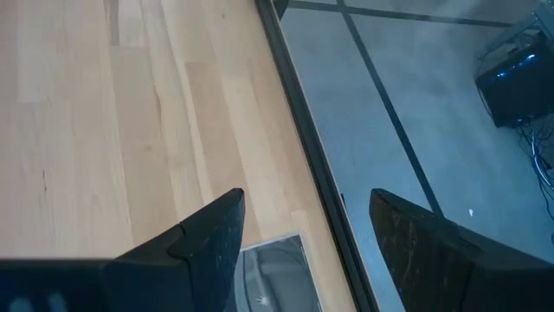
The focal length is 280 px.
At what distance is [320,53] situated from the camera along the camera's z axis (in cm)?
183.6

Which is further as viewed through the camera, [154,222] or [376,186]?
[376,186]

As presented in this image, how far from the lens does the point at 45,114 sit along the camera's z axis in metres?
0.31

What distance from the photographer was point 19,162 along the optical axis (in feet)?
0.95

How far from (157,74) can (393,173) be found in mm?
1584

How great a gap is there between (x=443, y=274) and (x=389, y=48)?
2.40 m

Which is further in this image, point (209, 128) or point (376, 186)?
point (376, 186)

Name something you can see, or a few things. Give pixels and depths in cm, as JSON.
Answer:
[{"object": "dark case", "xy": [273, 273], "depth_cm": 34.0}]

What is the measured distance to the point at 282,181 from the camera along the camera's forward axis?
0.39 metres

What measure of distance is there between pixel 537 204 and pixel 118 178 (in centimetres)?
287.4

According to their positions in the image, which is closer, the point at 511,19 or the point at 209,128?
the point at 209,128

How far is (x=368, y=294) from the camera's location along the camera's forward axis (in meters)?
0.36

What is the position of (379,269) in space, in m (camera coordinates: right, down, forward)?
(0.519, 0.575, 1.425)

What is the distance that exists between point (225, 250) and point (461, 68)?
297.4 centimetres

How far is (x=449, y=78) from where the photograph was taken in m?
2.31

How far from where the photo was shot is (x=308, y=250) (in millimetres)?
369

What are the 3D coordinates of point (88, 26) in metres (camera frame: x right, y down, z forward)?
(-0.251, -0.174, 0.370)

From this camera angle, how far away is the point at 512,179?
7.020ft
